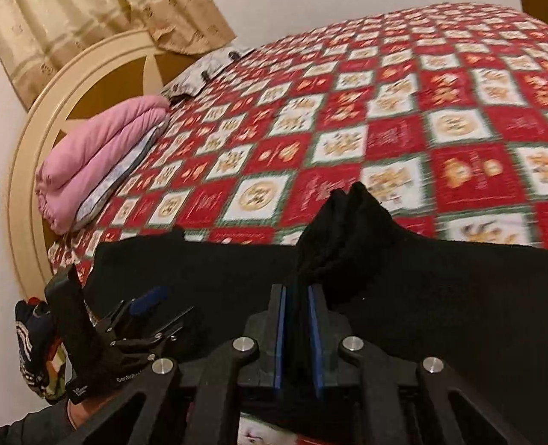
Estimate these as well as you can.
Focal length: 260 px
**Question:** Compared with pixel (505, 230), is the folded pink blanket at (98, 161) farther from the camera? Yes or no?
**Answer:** Yes.

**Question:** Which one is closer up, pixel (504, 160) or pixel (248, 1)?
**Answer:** Pixel (504, 160).

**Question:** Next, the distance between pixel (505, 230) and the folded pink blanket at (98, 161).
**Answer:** 911 millimeters.

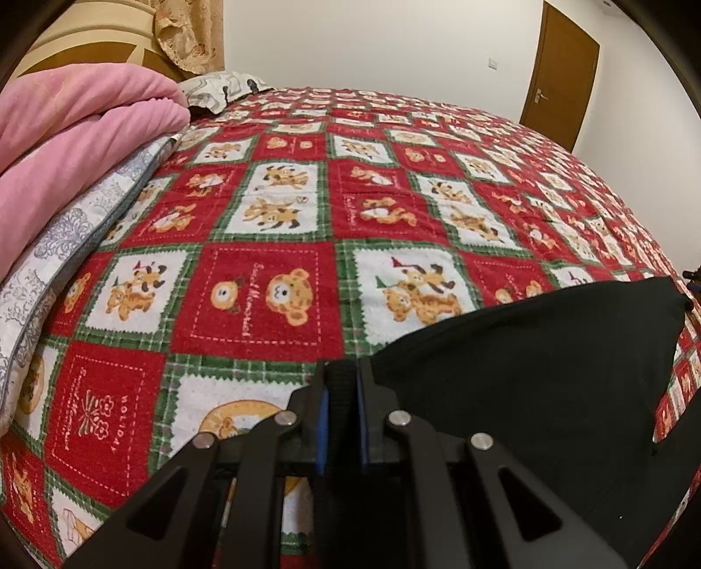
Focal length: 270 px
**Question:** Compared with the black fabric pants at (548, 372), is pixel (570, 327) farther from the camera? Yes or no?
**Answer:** Yes.

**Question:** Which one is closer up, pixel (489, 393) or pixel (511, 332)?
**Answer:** Pixel (489, 393).

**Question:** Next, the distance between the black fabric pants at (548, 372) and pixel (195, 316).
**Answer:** 212 millimeters.

